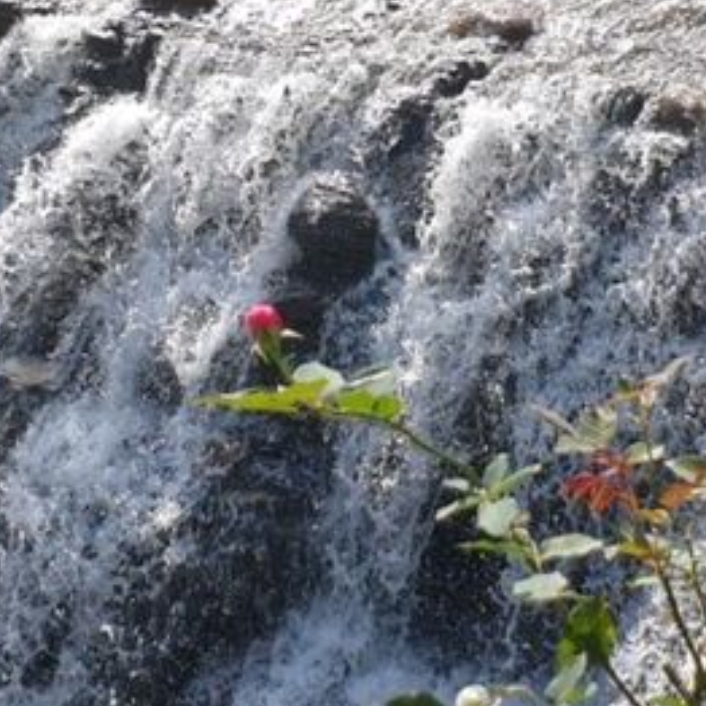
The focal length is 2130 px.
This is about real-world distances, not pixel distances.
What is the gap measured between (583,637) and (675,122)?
20.8 feet

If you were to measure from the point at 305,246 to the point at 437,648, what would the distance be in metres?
1.80

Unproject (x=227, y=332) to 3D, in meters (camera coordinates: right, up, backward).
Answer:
(-0.51, 0.08, -8.66)

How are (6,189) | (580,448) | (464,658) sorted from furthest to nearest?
(6,189)
(464,658)
(580,448)

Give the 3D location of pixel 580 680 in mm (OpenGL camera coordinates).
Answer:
(256, -367, -2432)

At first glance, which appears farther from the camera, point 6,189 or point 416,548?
point 6,189

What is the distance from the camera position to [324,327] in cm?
860

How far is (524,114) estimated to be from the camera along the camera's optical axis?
8763 mm

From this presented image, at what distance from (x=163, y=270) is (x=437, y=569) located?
192 cm

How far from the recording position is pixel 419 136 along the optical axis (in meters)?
8.99

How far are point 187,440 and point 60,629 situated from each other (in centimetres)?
88

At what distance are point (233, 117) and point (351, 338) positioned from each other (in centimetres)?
131

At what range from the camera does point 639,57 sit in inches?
362

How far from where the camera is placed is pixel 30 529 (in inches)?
333

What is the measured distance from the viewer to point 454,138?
29.0ft

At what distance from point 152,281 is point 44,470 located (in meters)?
0.96

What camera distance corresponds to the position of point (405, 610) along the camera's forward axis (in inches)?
316

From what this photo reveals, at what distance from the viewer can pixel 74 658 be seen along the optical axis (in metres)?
8.18

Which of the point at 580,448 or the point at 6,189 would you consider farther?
the point at 6,189

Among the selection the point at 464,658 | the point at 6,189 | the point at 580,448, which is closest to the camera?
the point at 580,448

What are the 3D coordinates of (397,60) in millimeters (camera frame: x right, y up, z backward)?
(195, 1286, -9311)

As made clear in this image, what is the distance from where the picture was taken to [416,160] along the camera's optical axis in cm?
894

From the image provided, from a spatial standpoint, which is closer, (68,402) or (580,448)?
(580,448)
